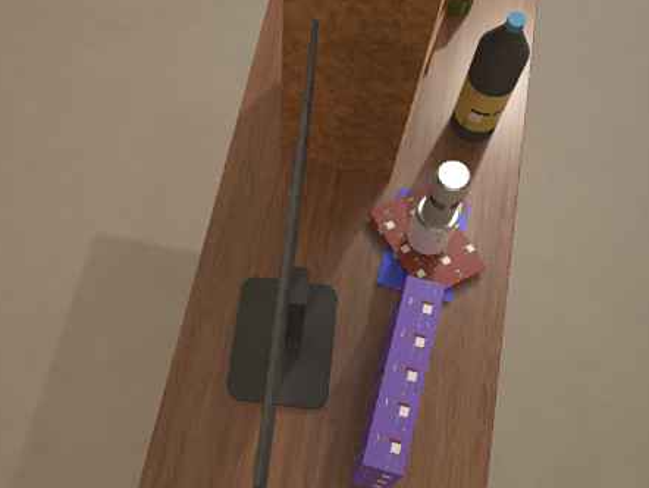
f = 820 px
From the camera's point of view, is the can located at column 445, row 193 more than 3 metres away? no
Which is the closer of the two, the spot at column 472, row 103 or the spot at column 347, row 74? the spot at column 347, row 74
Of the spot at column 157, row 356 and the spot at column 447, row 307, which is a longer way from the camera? the spot at column 157, row 356
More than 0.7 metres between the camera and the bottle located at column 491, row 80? yes
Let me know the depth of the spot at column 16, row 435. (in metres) 2.21 metres
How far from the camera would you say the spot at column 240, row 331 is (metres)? 1.40 metres
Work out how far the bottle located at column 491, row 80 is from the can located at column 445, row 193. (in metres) 0.27 metres
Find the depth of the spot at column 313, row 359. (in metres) 1.39 metres
